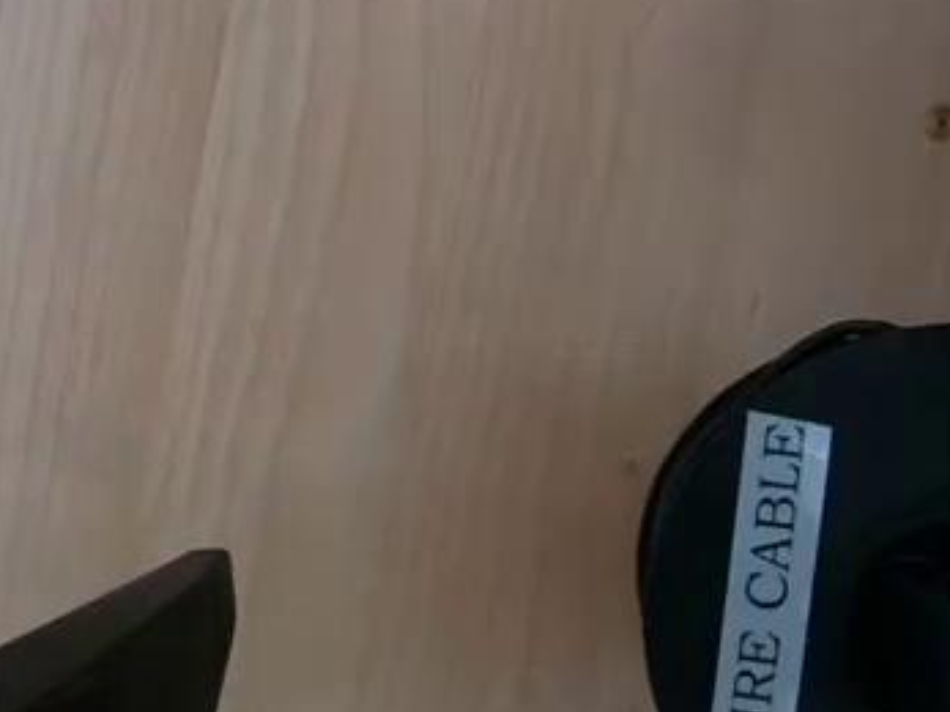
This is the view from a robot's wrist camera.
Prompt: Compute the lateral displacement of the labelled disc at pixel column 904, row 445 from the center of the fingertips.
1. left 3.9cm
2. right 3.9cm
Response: 2

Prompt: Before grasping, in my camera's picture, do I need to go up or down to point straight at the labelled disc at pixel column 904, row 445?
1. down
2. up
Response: 2

